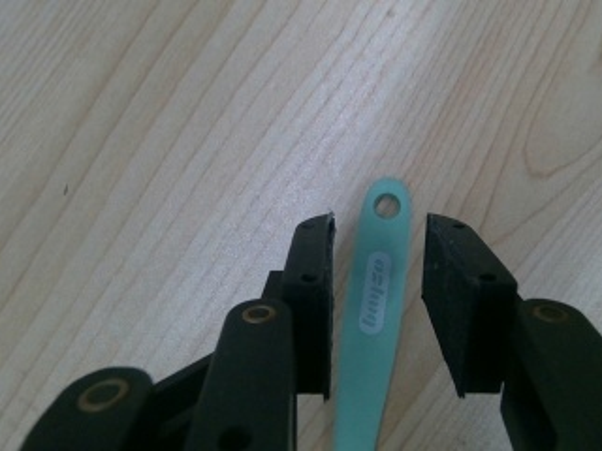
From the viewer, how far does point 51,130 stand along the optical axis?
0.144m

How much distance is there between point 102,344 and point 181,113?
8.1cm

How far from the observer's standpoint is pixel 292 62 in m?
0.132

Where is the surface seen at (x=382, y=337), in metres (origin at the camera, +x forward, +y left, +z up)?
(0.128, -0.026, -0.036)

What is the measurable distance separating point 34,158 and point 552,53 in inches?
6.77

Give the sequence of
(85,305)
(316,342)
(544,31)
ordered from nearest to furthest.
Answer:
(316,342) → (544,31) → (85,305)

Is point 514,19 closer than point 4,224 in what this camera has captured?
Yes

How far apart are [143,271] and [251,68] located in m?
0.075

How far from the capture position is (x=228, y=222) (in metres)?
0.135

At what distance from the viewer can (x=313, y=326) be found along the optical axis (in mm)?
77

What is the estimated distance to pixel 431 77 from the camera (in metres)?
0.126

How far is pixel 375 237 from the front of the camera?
0.128 meters

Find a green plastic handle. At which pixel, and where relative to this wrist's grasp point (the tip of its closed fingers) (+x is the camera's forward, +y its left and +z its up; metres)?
[371,311], offset (0.016, -0.003, -0.020)

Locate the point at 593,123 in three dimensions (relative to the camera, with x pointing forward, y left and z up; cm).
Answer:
(11.9, -9.1, 3.2)

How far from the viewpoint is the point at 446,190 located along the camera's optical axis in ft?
0.412

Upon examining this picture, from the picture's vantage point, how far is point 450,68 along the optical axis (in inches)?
4.92

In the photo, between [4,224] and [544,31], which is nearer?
[544,31]

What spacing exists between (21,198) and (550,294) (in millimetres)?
176
